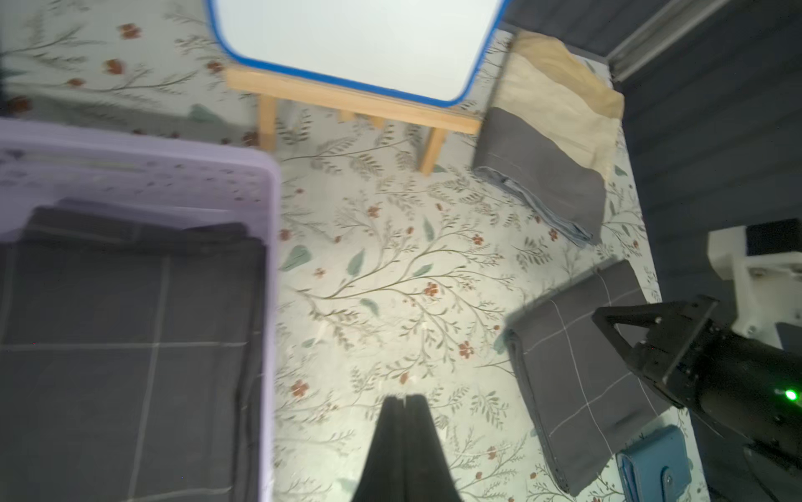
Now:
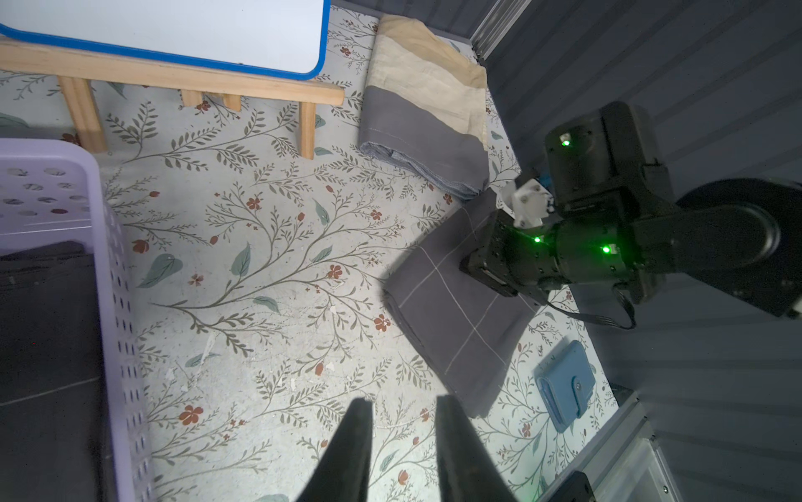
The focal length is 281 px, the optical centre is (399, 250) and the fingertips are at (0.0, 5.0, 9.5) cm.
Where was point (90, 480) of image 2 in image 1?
[232, 421]
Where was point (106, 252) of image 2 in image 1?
[277, 249]
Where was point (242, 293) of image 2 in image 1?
[352, 292]
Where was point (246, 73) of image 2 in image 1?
[399, 99]
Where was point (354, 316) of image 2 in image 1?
[441, 336]
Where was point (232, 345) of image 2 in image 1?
[338, 337]
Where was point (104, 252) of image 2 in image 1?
[274, 246]
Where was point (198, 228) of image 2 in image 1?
[327, 226]
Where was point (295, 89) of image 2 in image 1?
[437, 117]
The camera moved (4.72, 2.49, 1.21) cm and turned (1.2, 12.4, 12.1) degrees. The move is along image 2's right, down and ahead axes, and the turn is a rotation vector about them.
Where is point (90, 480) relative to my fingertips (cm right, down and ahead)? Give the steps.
Match in image 1: (232, 421)
Lens distortion: small
Without the rotation = (232, 421) rotated by (-1.2, -12.4, -12.1) degrees = (184, 501)
Disparity in x = 184 - 90 = 94 px
Pixels from centre = 184 - 399 = -215 px
Depth = (focal length × move right - pixels from centre × move ahead) / disparity = (281 × 4.72 - (-215) × 1.21) / 94 = (1326.32 - (-260.15)) / 94 = 1586.47 / 94 = 16.9 cm
Right of the camera ≈ -18.7 cm
Down from the camera ≈ 13.0 cm
Offset = (right, down, depth) - fingertips = (-18.7, 13.0, 16.9) - (0.0, 5.0, 9.5) = (-18.7, 8.0, 7.4) cm
Between the fingers? no
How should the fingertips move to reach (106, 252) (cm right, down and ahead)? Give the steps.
Match in image 1: (277, 249)
Lens distortion: small
Without the rotation = (277, 249) rotated by (-1.2, -12.4, -12.1) degrees = (200, 291)
Disparity in x = 200 - 106 = 94 px
Pixels from centre = 200 - 399 = -199 px
Depth = (focal length × move right - pixels from centre × move ahead) / disparity = (281 × 4.72 - (-199) × 1.21) / 94 = (1326.32 - (-240.79)) / 94 = 1567.11 / 94 = 16.7 cm
Right of the camera = (x - centre x) × depth / focal length = (106 - 399) × 16.7 / 281 = -17.4 cm
Down from the camera = (y - centre y) × depth / focal length = (252 - 250) × 16.7 / 281 = 0.1 cm
Offset = (right, down, depth) - fingertips = (-17.4, 0.1, 16.7) - (0.0, 5.0, 9.5) = (-17.4, -4.9, 7.2) cm
Between the fingers? no
